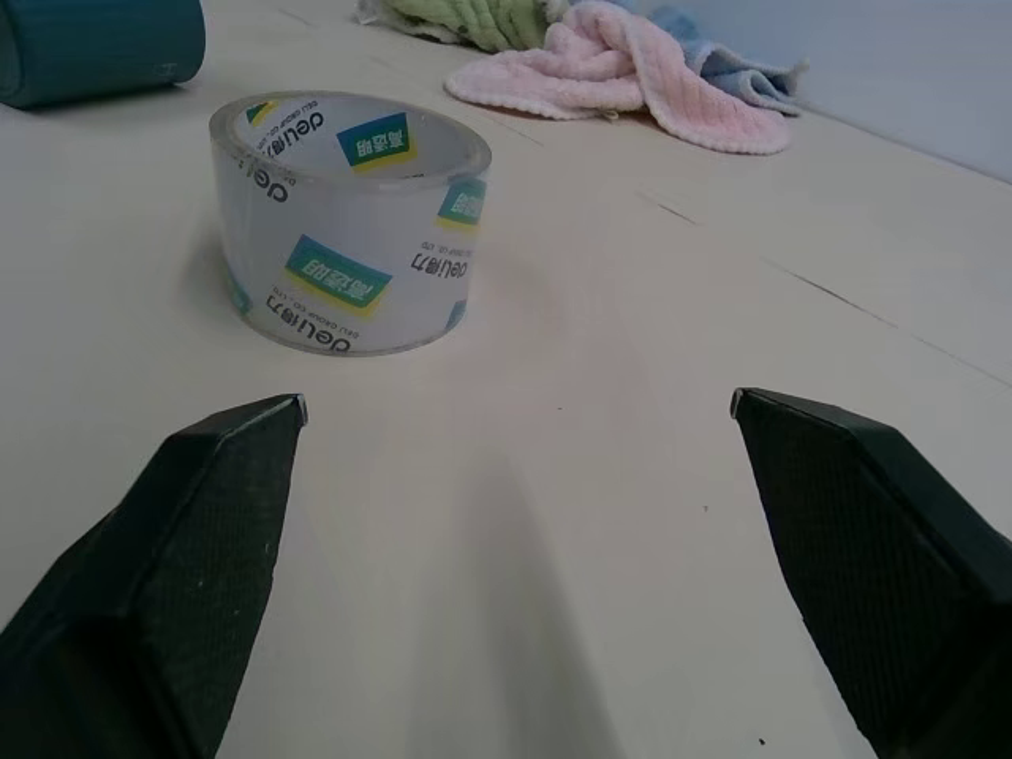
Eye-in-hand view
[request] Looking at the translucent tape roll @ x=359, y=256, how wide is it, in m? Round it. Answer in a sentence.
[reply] A gripper closing on the translucent tape roll @ x=359, y=256 needs an opening of about 0.08 m.
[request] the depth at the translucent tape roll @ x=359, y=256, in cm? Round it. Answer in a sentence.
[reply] In this image, the depth of the translucent tape roll @ x=359, y=256 is roughly 18 cm.
